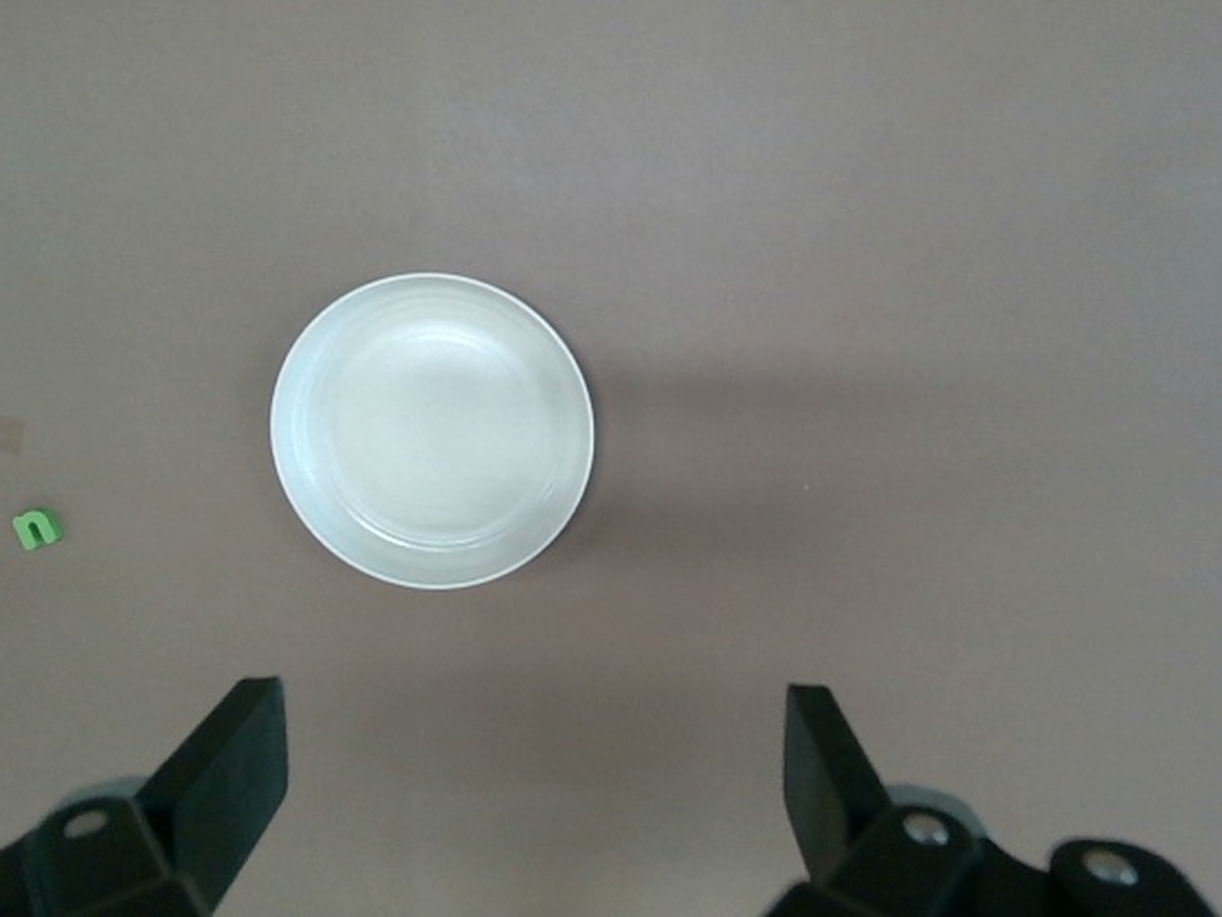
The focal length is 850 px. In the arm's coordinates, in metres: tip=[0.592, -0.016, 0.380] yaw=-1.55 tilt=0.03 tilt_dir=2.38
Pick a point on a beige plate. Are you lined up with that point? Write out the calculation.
Beige plate: pixel (431, 427)
Spot straight below the gripper: (588, 410)
Offset right in the picture ~ -0.100 m
Offset up in the picture ~ -0.014 m
Picture right, in the arm's axes = (cos(yaw), sin(yaw)) = (cos(-1.55), sin(-1.55)) = (0.021, -1.000)
Picture up, in the arm's axes = (-sin(yaw), cos(yaw)) = (1.000, 0.021)
Move = offset right * picture right + offset up * picture up = -0.100 * (0.021, -1.000) + (-0.014) * (1.000, 0.021) = (-0.016, 0.100) m
New position = tip + move = (0.592, -0.016) + (-0.016, 0.100) = (0.576, 0.084) m
Distance to move = sqrt((-0.016)**2 + 0.100**2) = 0.101 m
Lined up (within 0.02 m)? 0.101 >= 0.02, so no
